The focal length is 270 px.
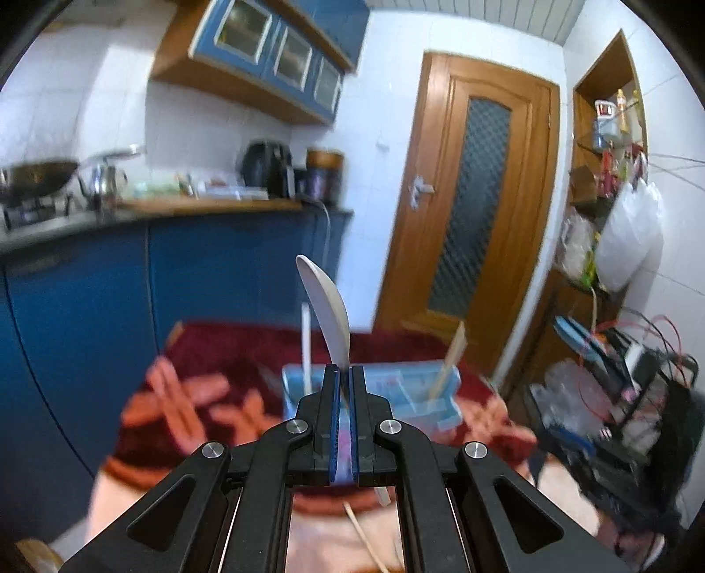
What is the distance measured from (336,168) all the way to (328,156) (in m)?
0.085

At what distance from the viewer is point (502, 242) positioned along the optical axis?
128.8 cm

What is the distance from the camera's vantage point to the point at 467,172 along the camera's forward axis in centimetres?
122.8

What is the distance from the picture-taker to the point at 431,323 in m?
1.535

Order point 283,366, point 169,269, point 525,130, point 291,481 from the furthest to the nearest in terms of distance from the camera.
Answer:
point 525,130 > point 169,269 > point 283,366 > point 291,481

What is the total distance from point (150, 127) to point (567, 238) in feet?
6.239

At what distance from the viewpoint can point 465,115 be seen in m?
1.112

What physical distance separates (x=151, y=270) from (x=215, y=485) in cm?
67.1

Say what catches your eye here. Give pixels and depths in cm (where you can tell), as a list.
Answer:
- wooden chopstick (365, 538)
- beige plastic spoon (326, 309): 11.2 cm
- light blue utensil box (397, 397): 28.6 cm

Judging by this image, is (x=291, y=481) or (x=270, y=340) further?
(x=270, y=340)

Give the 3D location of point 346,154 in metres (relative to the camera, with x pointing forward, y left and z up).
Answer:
(1.486, 0.003, 0.898)

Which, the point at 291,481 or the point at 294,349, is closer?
the point at 291,481

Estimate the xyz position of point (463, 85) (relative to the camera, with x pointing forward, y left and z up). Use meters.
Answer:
(1.048, -0.647, 1.199)

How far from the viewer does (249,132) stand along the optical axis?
3.984 feet

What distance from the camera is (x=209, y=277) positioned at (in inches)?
29.14

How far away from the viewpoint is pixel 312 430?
0.077 m

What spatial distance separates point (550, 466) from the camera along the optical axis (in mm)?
257

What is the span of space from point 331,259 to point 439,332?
769 mm
